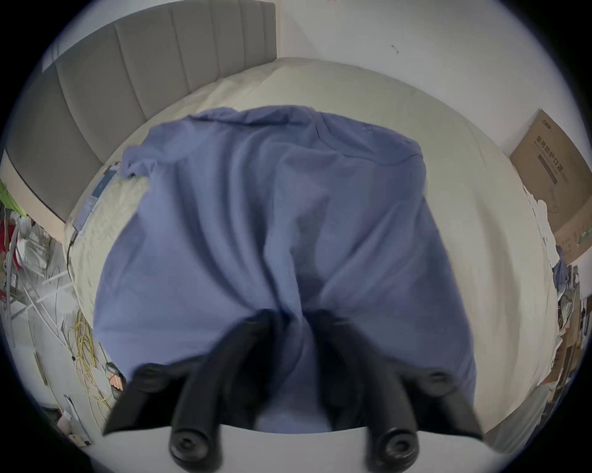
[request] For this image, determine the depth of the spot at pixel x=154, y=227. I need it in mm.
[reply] 159 millimeters
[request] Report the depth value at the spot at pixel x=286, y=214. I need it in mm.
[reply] 151 millimeters
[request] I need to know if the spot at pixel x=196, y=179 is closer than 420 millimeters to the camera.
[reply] yep
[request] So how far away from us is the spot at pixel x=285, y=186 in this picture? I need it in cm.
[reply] 16.1 centimeters
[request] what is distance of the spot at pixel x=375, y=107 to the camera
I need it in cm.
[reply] 27.3 centimeters
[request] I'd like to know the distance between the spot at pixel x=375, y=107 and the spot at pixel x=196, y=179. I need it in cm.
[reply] 35.9 centimeters
